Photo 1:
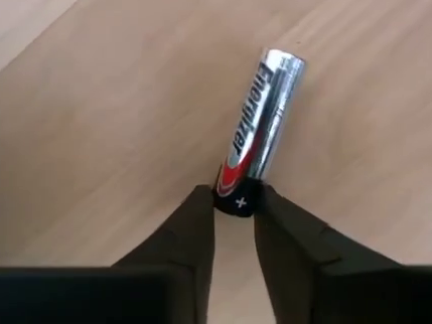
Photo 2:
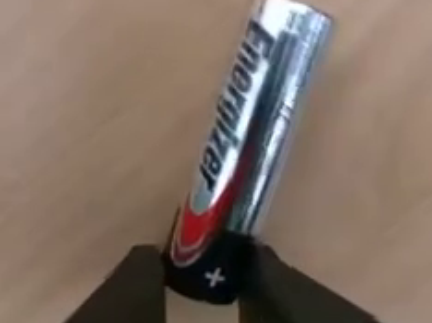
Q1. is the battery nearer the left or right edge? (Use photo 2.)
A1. right

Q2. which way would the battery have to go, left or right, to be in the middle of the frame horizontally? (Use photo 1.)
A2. left

